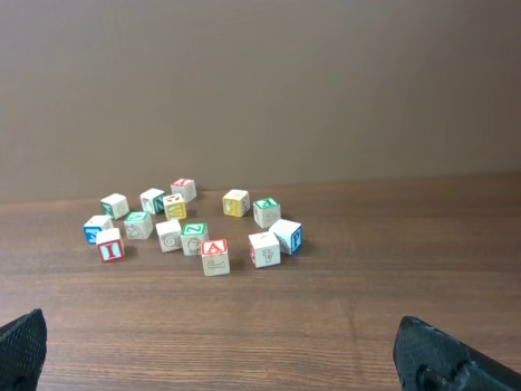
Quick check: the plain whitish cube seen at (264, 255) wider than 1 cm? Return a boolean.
true
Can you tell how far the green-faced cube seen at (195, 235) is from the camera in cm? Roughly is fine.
46 cm
